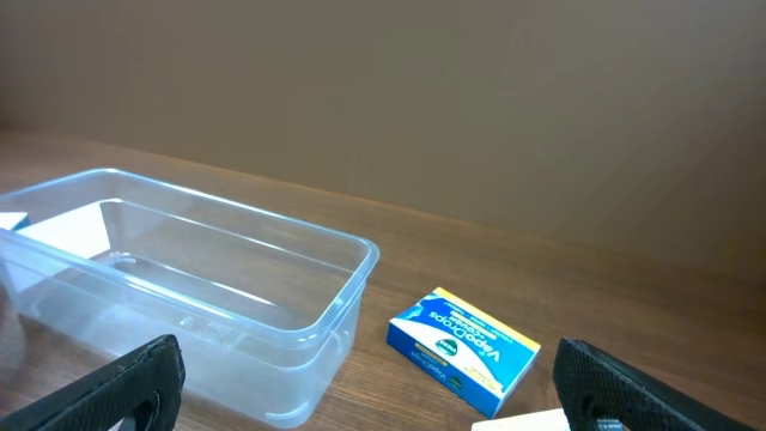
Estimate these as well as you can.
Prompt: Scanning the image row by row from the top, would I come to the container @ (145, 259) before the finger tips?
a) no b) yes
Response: b

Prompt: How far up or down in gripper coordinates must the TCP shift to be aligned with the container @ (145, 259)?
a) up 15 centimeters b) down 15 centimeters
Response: b

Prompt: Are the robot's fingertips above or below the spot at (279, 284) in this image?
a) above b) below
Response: b

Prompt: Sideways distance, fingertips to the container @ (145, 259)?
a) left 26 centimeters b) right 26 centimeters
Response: a

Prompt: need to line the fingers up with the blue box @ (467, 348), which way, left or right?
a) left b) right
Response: b

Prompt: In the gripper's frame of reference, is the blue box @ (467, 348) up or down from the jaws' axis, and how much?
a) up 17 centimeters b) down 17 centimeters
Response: b

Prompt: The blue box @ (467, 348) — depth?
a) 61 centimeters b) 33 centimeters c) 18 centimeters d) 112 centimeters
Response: b

